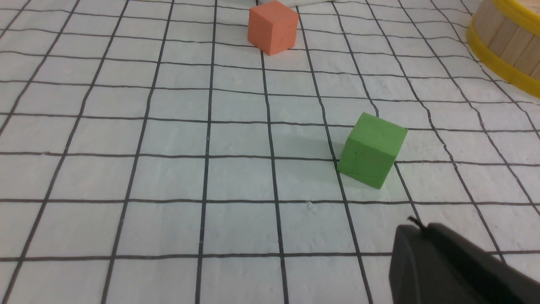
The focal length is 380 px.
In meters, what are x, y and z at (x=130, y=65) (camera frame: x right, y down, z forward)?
(-0.137, -0.088, 0.369)

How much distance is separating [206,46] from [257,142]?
16.0 cm

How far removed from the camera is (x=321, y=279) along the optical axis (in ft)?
0.751

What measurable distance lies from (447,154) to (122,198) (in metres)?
0.262

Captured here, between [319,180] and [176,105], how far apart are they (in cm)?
14.3

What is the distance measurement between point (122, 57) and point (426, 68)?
32.5 centimetres

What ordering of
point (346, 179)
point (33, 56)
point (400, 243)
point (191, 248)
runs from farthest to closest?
point (33, 56)
point (346, 179)
point (191, 248)
point (400, 243)

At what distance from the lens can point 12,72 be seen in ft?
1.112

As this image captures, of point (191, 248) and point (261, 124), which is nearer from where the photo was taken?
point (191, 248)

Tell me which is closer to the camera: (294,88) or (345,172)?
(345,172)

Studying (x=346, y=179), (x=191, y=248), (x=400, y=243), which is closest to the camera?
(x=400, y=243)

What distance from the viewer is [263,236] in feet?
0.807

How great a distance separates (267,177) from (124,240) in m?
0.106

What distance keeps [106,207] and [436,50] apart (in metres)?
0.407

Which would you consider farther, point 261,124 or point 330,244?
point 261,124

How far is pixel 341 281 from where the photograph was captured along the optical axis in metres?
0.229

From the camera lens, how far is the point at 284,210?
263 millimetres

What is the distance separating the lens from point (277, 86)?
0.371 metres

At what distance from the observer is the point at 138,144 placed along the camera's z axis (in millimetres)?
293

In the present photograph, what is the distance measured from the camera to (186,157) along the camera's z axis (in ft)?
0.948

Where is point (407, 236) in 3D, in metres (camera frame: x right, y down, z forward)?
(0.037, 0.022, 0.105)

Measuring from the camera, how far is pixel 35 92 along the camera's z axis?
12.74 inches

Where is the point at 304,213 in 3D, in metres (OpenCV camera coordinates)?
(0.022, 0.039, 0.263)
